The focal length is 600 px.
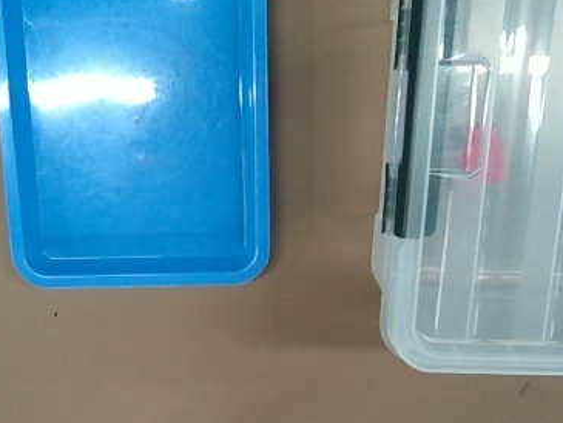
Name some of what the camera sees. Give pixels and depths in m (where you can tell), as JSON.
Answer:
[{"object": "box", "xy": [546, 343], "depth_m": 0.515}, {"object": "red block", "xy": [485, 150]}, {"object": "empty blue tray", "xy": [6, 119], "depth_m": 0.563}]

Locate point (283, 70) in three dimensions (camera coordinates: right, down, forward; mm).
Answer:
(0, -139, 608)

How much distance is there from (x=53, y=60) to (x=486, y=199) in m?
0.46

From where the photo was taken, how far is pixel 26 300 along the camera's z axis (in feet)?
2.02

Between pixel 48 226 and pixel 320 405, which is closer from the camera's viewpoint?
pixel 48 226

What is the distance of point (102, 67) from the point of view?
590mm

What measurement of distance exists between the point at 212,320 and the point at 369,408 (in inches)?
7.93

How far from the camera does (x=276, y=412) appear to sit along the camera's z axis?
0.66 metres

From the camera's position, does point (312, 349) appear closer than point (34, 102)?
No

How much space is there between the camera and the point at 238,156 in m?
0.61

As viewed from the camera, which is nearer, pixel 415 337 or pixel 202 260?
pixel 415 337

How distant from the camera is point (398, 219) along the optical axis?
465 millimetres

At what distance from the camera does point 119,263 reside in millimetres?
612

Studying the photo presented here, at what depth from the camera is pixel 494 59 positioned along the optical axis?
621mm

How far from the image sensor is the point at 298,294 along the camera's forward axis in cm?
64.0

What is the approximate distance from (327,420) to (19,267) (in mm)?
373

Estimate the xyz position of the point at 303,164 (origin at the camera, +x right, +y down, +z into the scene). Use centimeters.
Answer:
(2.0, -4.7, 62.2)

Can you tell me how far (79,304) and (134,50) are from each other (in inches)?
10.71
